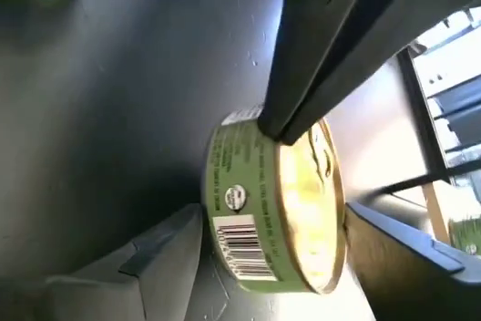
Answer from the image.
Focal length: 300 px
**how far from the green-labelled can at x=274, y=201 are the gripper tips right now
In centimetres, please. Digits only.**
1.6

